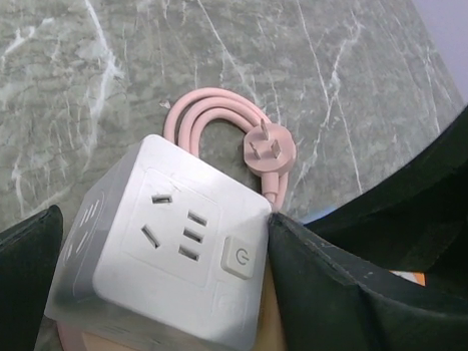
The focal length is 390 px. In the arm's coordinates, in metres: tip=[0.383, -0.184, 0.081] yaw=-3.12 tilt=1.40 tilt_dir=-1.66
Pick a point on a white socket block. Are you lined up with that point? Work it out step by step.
White socket block: at (161, 268)
Where the gripper would land if lowered straight down: (163, 219)
Gap right in the image: about -0.012 m
Gap up in the image: about -0.025 m
Image right, in the arm's axes = (cos(yaw), sin(yaw)) = (cos(-3.12), sin(-3.12)) = (-1.000, -0.022)
Image up, in the arm's axes = (-sin(yaw), cos(yaw)) = (0.022, -1.000)
Move = gap right * image right + gap up * image up = -0.012 * (-1.000, -0.022) + (-0.025) * (0.022, -1.000) = (0.011, 0.025) m
New position = tip + move = (0.383, -0.184) + (0.011, 0.025) = (0.394, -0.159) m
Length of the move = sqrt(0.011^2 + 0.025^2) = 0.027 m
Lined up (within 0.02 m)? 0.027 >= 0.02, so no
